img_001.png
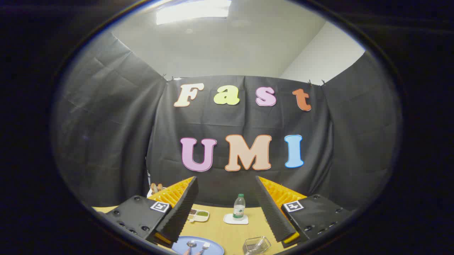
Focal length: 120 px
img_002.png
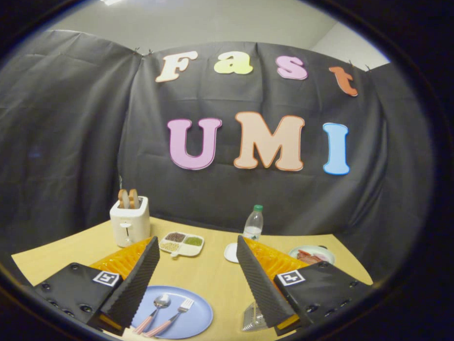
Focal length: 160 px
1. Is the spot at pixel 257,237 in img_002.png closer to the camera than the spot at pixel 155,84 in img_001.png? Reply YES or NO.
YES
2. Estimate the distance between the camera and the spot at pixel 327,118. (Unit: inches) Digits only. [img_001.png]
31.2
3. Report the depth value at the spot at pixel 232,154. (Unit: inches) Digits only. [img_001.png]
32.8
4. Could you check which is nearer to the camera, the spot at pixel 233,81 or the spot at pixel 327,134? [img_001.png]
spot at pixel 327,134
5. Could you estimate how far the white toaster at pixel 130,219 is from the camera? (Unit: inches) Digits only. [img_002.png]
16.7
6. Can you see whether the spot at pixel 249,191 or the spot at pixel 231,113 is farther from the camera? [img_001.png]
spot at pixel 231,113
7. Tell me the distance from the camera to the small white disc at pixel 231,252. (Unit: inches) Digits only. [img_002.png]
19.7
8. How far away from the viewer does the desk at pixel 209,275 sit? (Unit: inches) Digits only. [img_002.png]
14.7
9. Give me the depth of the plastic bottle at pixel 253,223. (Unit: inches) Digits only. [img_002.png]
19.6
